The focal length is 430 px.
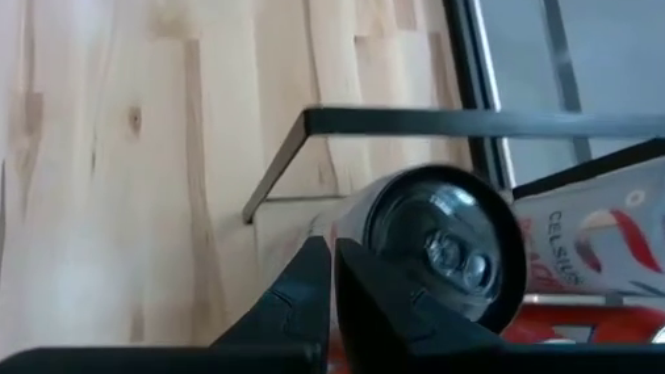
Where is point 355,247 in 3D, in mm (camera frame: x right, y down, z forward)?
(5, 14, 98)

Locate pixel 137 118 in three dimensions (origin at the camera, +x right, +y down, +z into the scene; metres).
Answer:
(-0.141, -0.049, 0.299)

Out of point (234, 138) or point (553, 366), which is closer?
point (553, 366)

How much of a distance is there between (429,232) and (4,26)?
1.074ft

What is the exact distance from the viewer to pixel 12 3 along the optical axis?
0.289m

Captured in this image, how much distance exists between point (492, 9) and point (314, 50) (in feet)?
4.717

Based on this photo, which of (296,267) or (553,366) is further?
(296,267)

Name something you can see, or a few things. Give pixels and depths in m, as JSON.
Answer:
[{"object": "silver can", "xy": [447, 249], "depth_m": 0.134}]

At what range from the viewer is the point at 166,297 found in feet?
0.917

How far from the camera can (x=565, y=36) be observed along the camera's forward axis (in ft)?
5.443

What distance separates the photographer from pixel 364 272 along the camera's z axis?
84 mm

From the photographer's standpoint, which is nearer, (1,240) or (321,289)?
(321,289)

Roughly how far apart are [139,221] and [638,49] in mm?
2073

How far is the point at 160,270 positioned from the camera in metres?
0.282

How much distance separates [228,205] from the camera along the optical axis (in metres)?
0.307

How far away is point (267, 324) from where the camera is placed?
0.063 meters

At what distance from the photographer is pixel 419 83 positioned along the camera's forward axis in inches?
15.13

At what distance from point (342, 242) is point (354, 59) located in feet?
0.964
